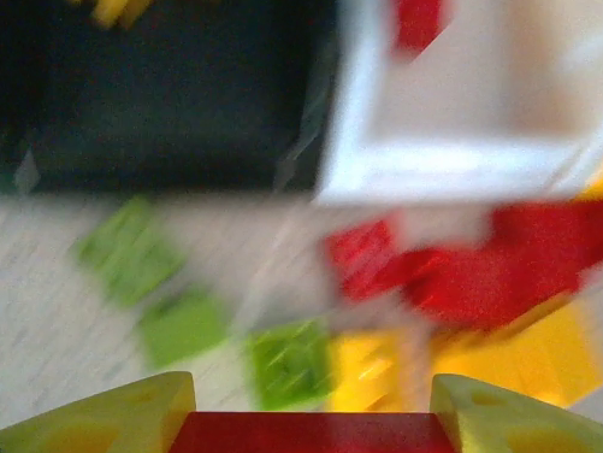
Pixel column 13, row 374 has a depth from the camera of 18.6 cm.
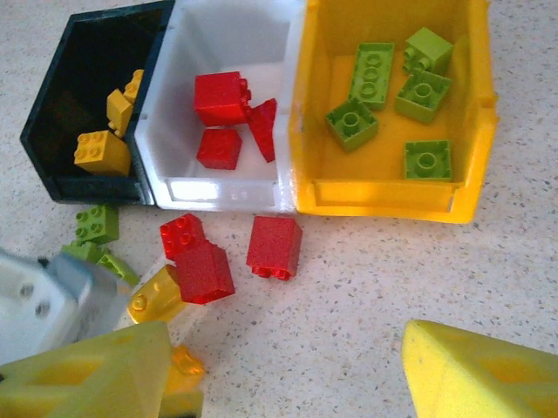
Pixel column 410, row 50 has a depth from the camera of 27.4 cm.
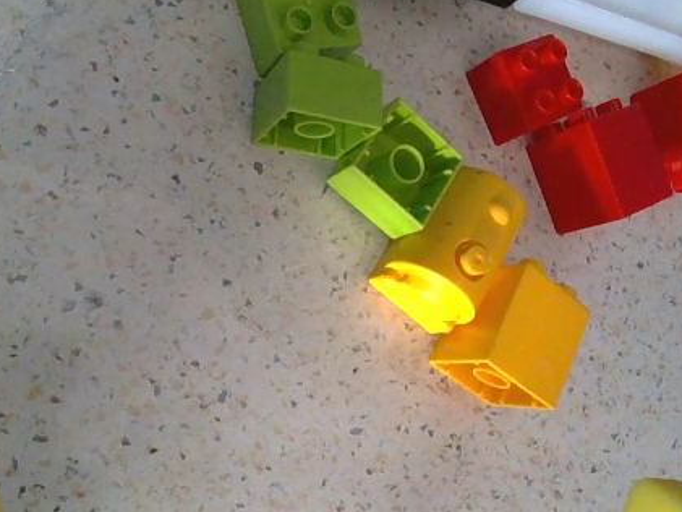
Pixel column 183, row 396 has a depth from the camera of 18.4 cm.
